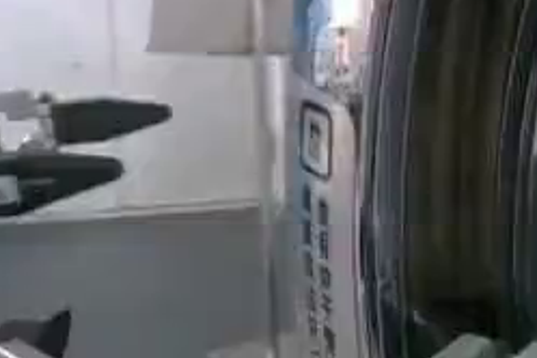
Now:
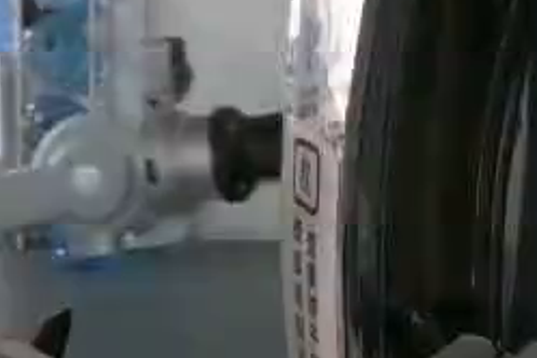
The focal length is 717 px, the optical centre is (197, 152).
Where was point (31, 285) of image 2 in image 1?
out of view
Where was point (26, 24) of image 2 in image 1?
out of view
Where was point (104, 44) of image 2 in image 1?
out of view
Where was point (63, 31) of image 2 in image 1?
out of view
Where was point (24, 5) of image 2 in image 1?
out of view
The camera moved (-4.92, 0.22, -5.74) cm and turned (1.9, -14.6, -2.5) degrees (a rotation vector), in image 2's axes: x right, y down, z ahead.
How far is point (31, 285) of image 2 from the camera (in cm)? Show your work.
Same point in image 1: out of view, so can't triangulate
Depth ≈ 252.0 cm
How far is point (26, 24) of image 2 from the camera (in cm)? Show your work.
Same point in image 1: out of view, so can't triangulate
Depth ≈ 325.5 cm
